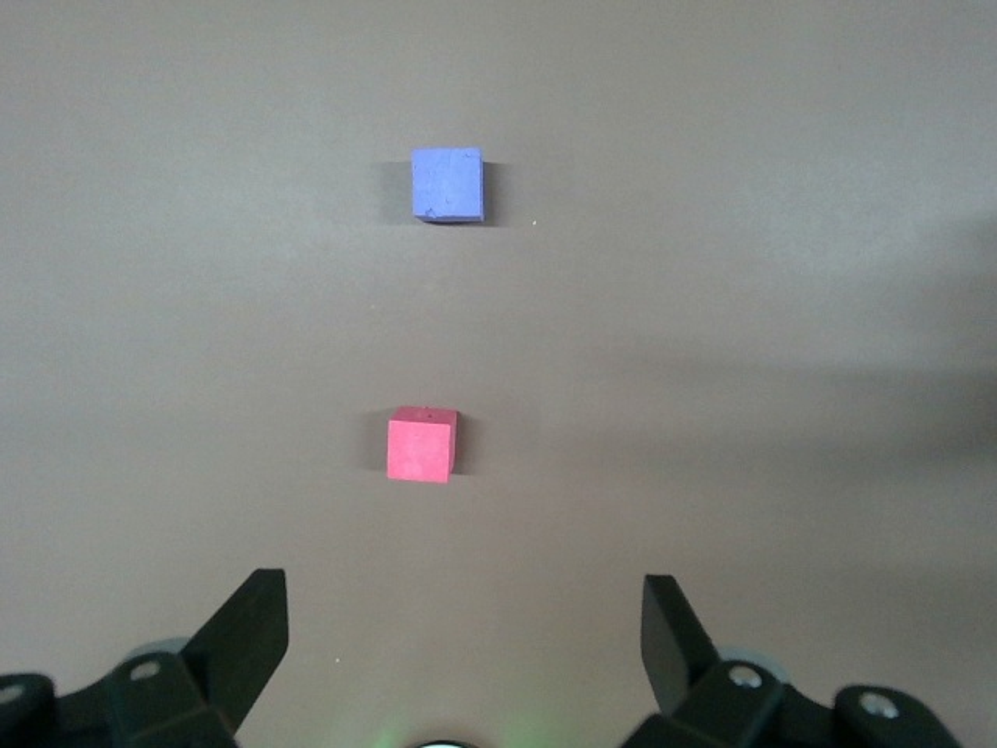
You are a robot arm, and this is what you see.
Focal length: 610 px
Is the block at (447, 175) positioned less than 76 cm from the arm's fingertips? yes
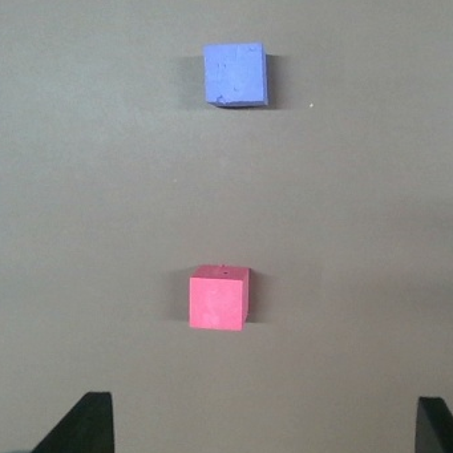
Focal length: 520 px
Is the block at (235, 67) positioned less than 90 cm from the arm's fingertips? yes
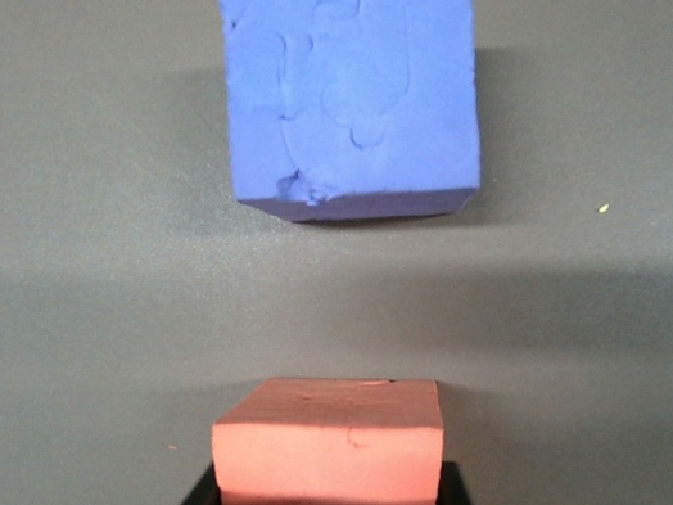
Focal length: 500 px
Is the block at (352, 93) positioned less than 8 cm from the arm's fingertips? no
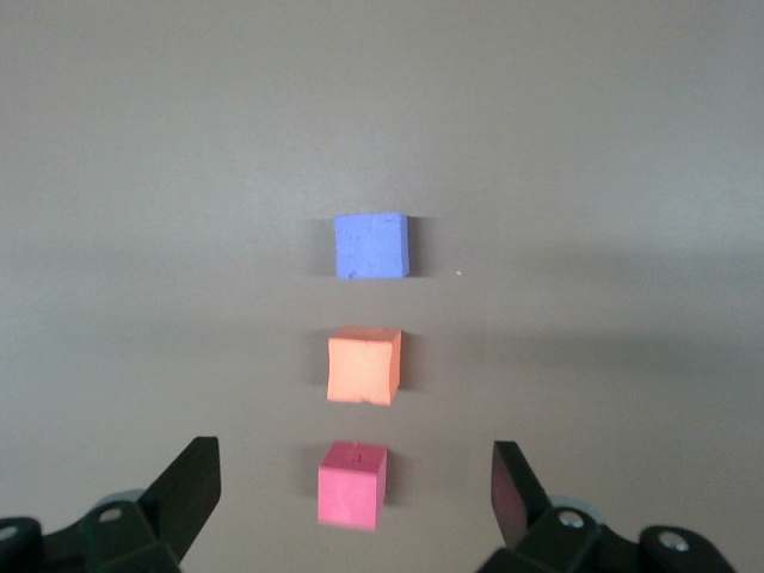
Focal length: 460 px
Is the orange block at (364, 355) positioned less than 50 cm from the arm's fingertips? yes
